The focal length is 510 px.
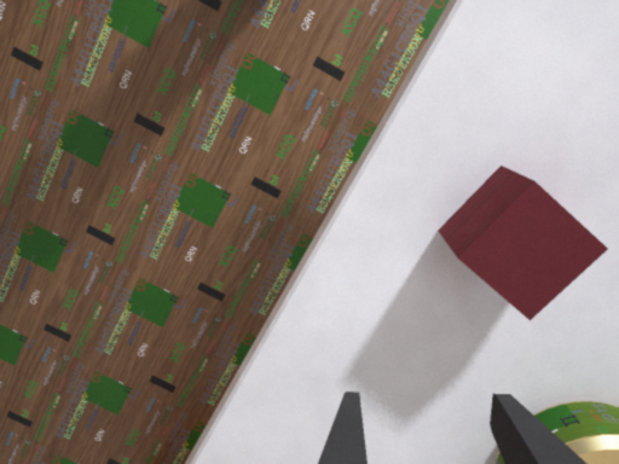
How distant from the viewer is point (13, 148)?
0.970m

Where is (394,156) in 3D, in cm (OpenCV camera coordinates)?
(3.9, -3.5, 23.5)

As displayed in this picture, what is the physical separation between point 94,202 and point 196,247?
8.38 inches

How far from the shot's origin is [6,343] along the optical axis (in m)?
1.086

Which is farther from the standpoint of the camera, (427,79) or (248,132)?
(248,132)

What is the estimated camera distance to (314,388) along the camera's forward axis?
0.270 m

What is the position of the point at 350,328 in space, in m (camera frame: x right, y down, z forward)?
(0.021, 0.049, 0.260)

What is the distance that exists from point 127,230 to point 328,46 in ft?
1.697

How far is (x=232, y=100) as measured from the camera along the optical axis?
927mm

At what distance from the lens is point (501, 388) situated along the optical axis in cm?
26.5

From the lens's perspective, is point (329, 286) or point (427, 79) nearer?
point (427, 79)

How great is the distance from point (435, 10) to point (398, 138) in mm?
741

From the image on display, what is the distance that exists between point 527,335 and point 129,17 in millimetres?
879

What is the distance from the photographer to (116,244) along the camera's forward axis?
3.325 feet

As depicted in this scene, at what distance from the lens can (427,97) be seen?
0.747ft

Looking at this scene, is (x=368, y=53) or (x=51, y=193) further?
(x=51, y=193)

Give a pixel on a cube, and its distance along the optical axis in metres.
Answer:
(520, 241), 0.201 metres

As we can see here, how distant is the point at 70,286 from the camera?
104.3 cm
